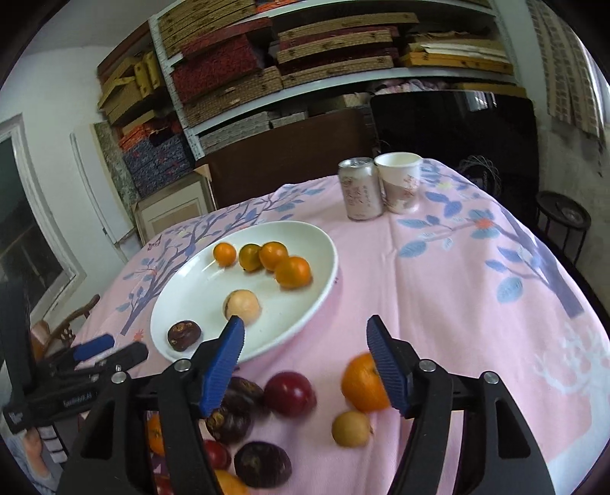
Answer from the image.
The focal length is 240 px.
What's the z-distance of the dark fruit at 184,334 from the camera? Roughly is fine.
The dark fruit at 184,334 lies at roughly 22 cm from the camera.

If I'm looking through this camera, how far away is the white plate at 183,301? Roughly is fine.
The z-distance from the camera to the white plate at 183,301 is 31 cm.

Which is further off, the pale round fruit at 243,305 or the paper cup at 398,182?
Of the pale round fruit at 243,305 and the paper cup at 398,182, the more distant from the viewpoint is the paper cup.

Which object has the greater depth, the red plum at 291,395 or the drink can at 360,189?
Of the red plum at 291,395 and the drink can at 360,189, the more distant from the viewpoint is the drink can.

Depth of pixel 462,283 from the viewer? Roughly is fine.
The distance from the camera to pixel 462,283 is 20 cm.

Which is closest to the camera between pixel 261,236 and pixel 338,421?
Depth-wise, of pixel 261,236 and pixel 338,421, the nearer is pixel 338,421.

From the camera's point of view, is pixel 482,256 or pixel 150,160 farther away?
Ranking pixel 150,160 and pixel 482,256 by depth, the farther comes out as pixel 150,160.

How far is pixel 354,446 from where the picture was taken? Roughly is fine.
The camera sees pixel 354,446 at a depth of 12 cm.

